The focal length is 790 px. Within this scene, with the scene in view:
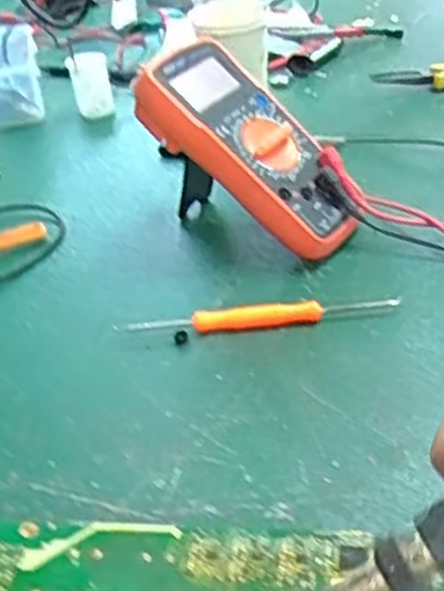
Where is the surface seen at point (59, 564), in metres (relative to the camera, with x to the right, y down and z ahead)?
(-0.067, 0.110, 0.321)

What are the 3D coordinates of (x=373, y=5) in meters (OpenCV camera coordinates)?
(0.194, -0.367, 1.030)

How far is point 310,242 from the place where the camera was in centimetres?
53.9

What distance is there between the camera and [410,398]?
0.423 metres

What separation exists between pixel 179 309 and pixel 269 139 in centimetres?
13.4

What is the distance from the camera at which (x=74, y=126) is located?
81.3cm

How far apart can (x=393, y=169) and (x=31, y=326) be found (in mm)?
342

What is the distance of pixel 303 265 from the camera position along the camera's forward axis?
54.0 cm

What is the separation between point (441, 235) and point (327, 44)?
0.408 metres

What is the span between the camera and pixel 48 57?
946 mm

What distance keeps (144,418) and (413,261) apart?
21.8cm

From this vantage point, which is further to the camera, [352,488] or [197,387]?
[197,387]

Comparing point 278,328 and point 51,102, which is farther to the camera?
point 51,102

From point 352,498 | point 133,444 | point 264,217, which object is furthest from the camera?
point 264,217

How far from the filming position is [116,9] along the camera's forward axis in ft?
3.578

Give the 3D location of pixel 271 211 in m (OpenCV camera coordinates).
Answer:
(0.034, -0.056, 0.536)

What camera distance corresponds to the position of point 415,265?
0.531 metres

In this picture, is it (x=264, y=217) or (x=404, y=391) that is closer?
(x=404, y=391)

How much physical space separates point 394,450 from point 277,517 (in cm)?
7.1

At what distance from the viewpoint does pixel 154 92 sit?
535 mm

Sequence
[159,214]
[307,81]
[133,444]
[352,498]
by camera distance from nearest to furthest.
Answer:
1. [352,498]
2. [133,444]
3. [159,214]
4. [307,81]

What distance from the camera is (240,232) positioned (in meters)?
0.597

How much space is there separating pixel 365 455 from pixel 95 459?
0.141 meters
